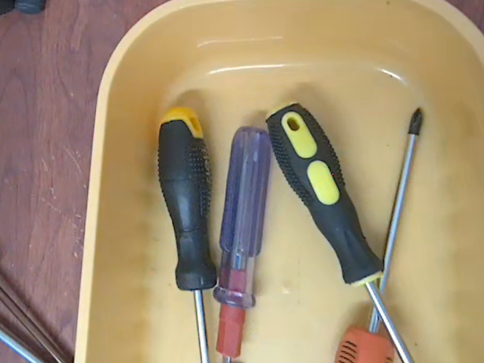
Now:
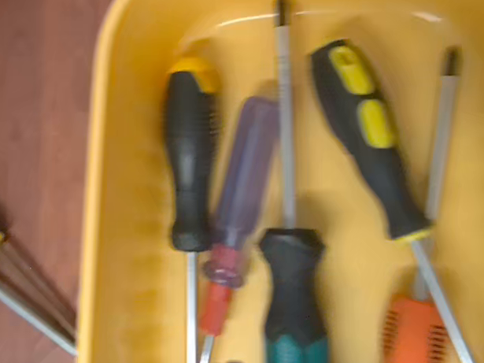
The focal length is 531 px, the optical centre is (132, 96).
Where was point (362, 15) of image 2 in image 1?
[335, 70]
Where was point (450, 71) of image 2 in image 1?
[413, 129]
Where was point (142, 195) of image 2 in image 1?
[135, 230]
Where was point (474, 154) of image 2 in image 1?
[432, 197]
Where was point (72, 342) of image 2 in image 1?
out of view
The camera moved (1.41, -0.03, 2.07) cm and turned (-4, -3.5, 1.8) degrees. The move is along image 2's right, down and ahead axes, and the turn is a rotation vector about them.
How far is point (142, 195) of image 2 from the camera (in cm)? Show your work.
In image 1: (135, 230)
Lens distortion: small, but non-square pixels can throw off triangulation
Depth by eye ≈ 25.4 cm
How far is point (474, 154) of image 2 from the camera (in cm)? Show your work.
In image 1: (432, 197)
Lens distortion: small, but non-square pixels can throw off triangulation
Depth by eye ≈ 22.1 cm
